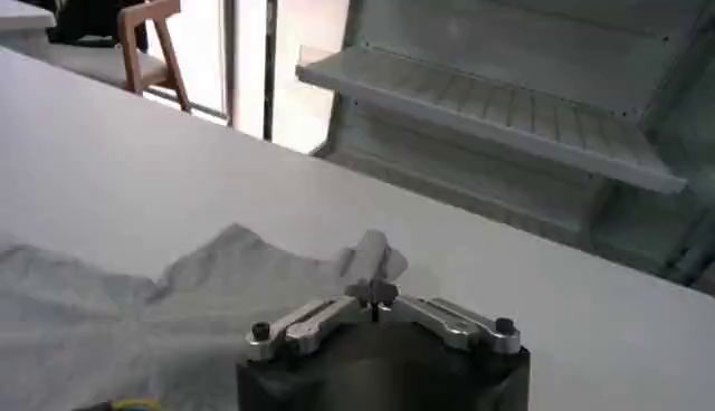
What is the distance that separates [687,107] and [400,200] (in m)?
0.938

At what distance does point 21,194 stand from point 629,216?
1.196m

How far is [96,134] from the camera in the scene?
1.268 feet

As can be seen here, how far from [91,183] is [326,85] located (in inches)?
27.32

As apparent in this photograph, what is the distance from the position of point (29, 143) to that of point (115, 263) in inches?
8.16

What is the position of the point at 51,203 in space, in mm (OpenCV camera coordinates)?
(-244, -7, 288)

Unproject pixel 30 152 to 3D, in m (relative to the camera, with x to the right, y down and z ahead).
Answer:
(-0.308, -0.056, 0.340)

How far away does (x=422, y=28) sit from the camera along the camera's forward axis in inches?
44.22

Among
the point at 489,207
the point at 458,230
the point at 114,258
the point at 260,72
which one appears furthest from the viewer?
the point at 260,72

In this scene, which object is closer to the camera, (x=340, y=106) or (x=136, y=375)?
(x=136, y=375)

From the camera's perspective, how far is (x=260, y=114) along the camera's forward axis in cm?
179.3

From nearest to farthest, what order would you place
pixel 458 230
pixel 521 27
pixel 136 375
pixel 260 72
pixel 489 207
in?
pixel 136 375 < pixel 458 230 < pixel 521 27 < pixel 489 207 < pixel 260 72

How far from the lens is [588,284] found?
0.321m

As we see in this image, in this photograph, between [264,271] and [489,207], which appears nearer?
[264,271]

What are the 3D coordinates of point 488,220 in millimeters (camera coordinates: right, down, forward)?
(129, 8, 377)

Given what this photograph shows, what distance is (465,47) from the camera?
43.39 inches

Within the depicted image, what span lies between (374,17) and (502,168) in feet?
2.064

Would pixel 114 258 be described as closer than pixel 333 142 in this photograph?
Yes

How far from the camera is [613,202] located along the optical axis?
3.551ft

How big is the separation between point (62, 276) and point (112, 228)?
5.1 centimetres

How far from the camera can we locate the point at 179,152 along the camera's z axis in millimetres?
385

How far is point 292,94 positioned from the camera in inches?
65.01

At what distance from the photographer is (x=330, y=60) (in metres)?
1.012
